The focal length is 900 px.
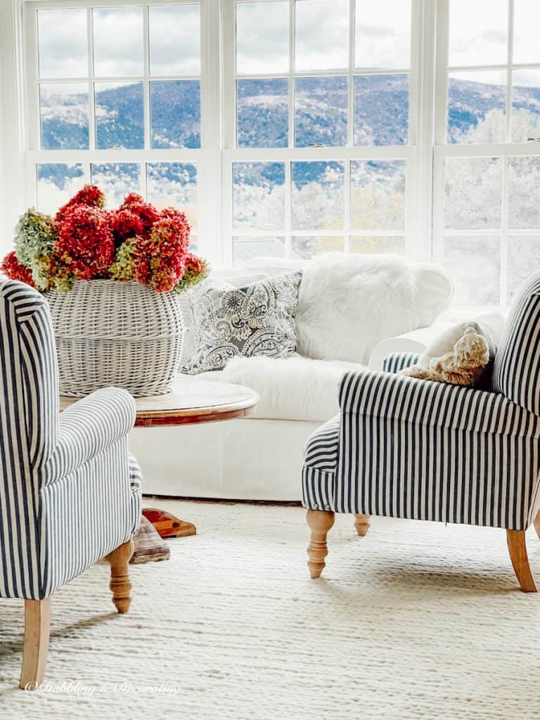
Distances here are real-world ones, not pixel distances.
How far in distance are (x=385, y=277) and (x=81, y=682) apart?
2453mm

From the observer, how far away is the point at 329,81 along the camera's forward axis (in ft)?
14.9

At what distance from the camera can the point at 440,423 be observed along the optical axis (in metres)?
2.53

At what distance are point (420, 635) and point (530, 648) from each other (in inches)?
10.5

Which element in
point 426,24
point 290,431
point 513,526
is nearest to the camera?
point 513,526

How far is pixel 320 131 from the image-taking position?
457 cm

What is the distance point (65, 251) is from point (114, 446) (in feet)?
2.05

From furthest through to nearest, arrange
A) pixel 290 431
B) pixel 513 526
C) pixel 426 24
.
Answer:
pixel 426 24 → pixel 290 431 → pixel 513 526

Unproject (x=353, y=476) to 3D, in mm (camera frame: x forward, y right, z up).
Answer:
(2607, 241, -337)

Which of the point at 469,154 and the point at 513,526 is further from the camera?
the point at 469,154

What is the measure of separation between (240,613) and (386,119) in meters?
2.87

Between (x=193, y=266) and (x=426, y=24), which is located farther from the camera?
(x=426, y=24)

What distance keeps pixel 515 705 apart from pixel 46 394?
1186mm

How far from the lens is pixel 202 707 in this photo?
190 centimetres

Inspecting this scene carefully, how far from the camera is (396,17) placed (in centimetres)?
442

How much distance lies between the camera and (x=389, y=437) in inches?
101

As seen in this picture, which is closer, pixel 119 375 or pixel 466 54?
pixel 119 375

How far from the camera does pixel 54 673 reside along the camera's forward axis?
80.8 inches

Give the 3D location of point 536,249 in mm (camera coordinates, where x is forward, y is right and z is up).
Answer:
(4355, 1291, 536)

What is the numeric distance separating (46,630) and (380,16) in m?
3.52

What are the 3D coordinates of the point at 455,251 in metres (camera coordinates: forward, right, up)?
(4.45, 0.91, 0.54)

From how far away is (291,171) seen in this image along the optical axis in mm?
4621

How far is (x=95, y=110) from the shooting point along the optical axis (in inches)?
189
